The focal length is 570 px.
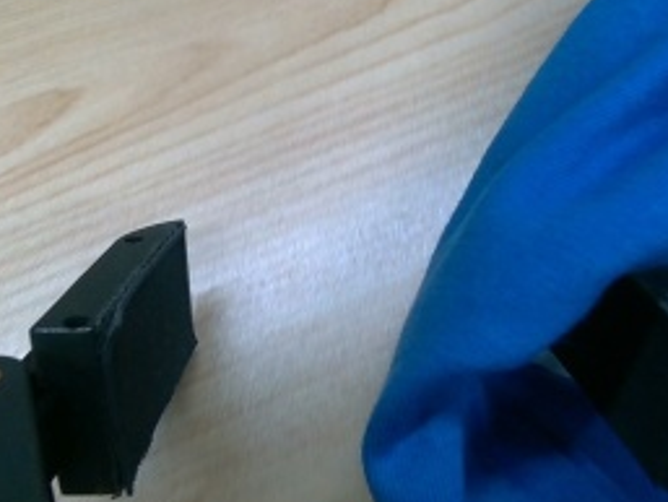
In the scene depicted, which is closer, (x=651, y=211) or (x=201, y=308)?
(x=651, y=211)

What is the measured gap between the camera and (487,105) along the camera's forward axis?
5.14 inches

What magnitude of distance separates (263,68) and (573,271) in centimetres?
8.8

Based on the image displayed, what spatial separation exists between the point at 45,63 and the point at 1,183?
0.034m

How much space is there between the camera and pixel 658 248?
0.079 meters

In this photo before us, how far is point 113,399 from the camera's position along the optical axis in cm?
6.4

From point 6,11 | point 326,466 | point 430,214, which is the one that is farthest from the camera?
point 6,11

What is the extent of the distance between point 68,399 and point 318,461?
0.048 meters

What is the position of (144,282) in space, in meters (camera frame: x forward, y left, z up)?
(0.073, 0.025, -0.004)

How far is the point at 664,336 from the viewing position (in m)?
0.070

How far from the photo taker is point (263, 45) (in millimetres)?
136

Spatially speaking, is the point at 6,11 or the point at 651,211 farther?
the point at 6,11

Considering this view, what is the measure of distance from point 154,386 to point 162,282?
14 mm

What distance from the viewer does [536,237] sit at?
0.077 metres

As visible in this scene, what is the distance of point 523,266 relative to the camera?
7.7 cm

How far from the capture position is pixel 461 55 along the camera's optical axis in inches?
5.39

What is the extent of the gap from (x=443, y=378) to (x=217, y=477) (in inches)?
1.78

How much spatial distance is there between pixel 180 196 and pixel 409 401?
0.067m

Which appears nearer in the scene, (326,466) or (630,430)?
(630,430)

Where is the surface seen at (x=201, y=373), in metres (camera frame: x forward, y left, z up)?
(0.103, 0.024, -0.022)

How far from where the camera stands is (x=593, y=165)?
0.267 ft

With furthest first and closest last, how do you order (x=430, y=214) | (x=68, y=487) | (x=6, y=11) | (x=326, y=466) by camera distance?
1. (x=6, y=11)
2. (x=430, y=214)
3. (x=326, y=466)
4. (x=68, y=487)

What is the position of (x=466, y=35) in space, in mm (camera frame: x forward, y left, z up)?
(140, -33, 54)
